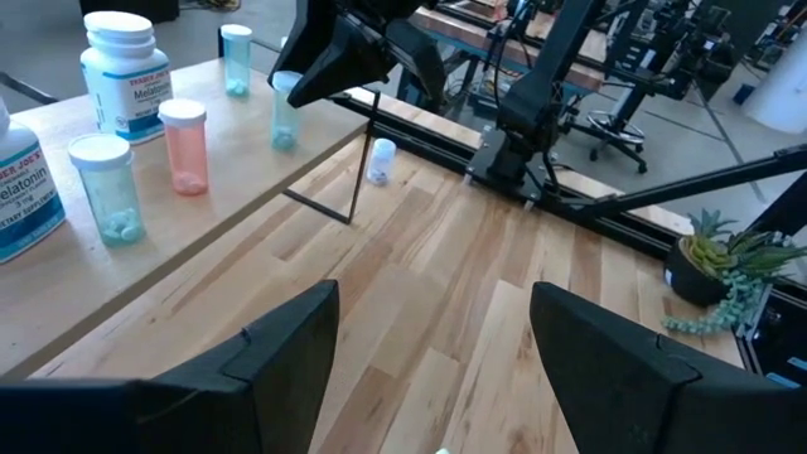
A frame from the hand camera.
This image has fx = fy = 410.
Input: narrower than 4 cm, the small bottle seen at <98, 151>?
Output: Yes.
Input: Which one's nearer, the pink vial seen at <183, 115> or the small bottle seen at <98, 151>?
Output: The small bottle.
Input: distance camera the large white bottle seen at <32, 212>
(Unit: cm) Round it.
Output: 22 cm.
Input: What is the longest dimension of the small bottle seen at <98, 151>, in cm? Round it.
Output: 6 cm.
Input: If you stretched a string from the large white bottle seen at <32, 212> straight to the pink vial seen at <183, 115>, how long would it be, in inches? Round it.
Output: 4 in.
